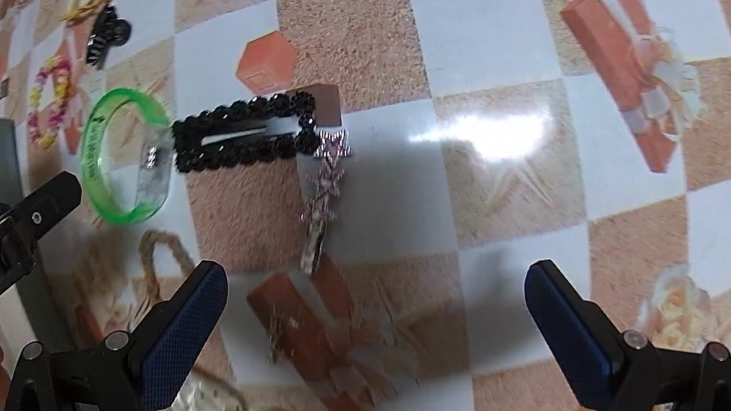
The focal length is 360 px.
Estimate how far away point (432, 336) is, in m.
0.147
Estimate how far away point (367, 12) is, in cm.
15.1
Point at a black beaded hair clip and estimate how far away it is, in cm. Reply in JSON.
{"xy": [245, 115], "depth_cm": 15.6}
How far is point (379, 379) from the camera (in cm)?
15.0
